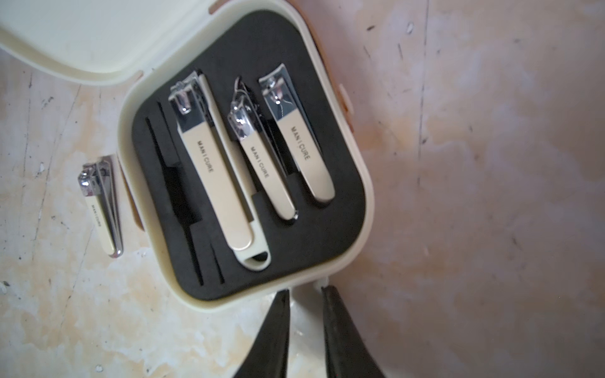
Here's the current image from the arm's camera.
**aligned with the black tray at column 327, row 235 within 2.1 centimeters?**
no

